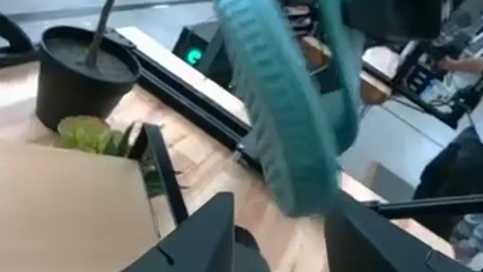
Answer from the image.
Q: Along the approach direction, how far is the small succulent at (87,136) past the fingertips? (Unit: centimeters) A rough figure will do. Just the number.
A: 32
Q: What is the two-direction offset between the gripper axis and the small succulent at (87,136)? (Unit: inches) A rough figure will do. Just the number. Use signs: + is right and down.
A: (-7, 4)
